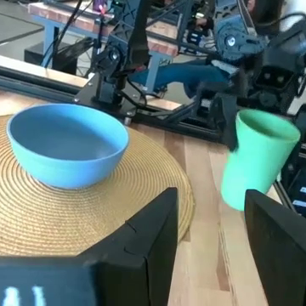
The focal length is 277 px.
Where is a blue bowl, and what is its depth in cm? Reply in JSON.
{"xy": [69, 148], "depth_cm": 42.0}
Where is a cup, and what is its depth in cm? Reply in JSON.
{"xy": [257, 161], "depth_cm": 32.6}
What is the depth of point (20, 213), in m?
0.320
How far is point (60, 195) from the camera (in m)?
0.363
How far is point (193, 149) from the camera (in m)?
0.581
